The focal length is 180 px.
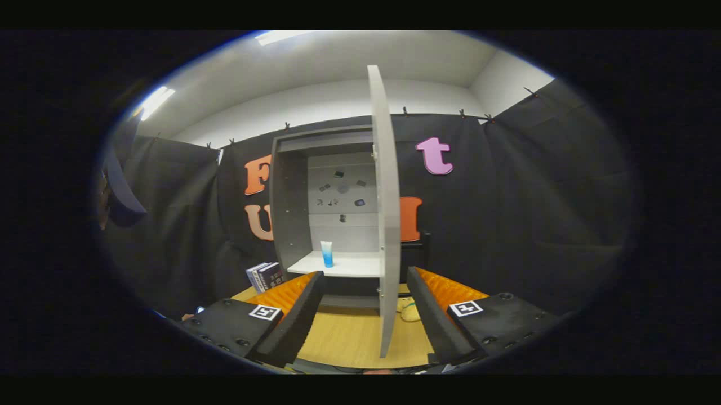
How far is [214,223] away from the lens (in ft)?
3.47

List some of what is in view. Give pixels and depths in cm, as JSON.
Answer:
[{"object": "grey cabinet", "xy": [293, 197], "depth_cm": 75.3}, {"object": "wooden table", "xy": [349, 337], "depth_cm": 51.6}, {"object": "white shelf", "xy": [349, 264], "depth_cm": 73.9}]

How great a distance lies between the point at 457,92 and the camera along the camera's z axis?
1.23 m

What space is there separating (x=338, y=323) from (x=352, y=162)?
0.83 m

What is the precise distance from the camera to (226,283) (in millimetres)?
995

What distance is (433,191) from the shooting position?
3.153ft

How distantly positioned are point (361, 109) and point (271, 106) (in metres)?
0.88

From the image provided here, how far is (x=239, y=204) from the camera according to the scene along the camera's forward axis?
111.8 cm

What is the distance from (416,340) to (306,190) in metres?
0.89

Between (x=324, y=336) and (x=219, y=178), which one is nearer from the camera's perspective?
(x=324, y=336)

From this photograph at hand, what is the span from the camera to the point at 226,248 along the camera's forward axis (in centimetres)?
107.4

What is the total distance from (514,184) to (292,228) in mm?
1194

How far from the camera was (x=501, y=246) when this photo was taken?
0.86 meters

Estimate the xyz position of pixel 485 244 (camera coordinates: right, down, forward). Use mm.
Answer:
(706, 233, 902)

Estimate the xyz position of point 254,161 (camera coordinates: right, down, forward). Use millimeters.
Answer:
(-798, -403, 1114)

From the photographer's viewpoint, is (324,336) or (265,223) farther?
(265,223)

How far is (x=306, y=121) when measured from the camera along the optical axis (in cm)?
127.2
